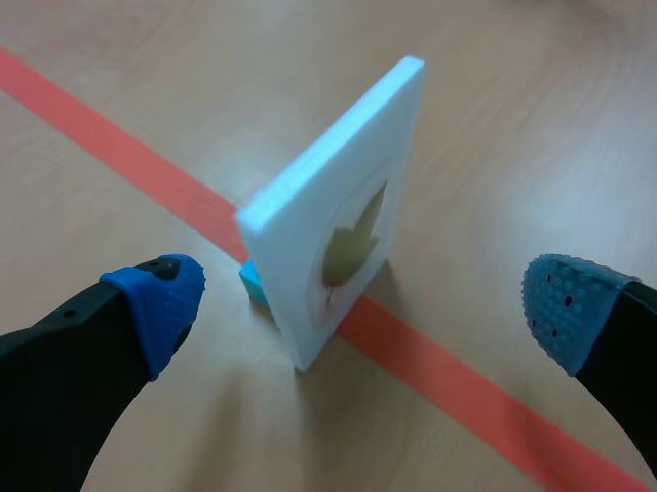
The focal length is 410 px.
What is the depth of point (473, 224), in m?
0.176
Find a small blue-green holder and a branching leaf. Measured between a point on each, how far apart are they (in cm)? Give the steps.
Small blue-green holder: at (244, 274), depth ≈ 14.1 cm
Branching leaf: at (350, 248), depth ≈ 11.7 cm
Offset in the image plane ≈ 3.7 cm
Depth offset = 14.1 - 11.7 = 2.4 cm
Distance = √(offset in the image plane² + depth offset²) = √(3.7² + 2.4²) = 4.4 cm
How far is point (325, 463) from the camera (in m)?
0.131
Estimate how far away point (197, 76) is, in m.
0.214
